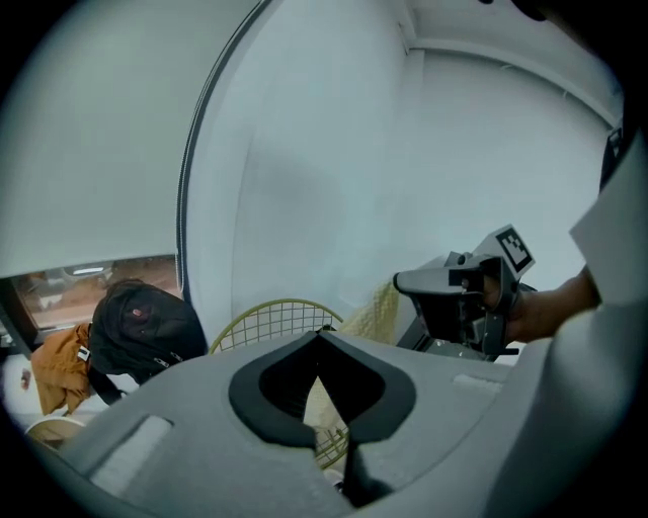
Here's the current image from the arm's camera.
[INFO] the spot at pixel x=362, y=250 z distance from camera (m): 1.133
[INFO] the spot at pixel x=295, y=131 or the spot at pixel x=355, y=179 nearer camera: spot at pixel x=295, y=131
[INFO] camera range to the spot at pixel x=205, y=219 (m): 0.303
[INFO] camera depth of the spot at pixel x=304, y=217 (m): 0.598
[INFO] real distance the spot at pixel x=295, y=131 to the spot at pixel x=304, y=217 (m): 0.310
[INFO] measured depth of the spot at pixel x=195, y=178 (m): 0.301
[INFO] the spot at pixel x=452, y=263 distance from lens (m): 0.676
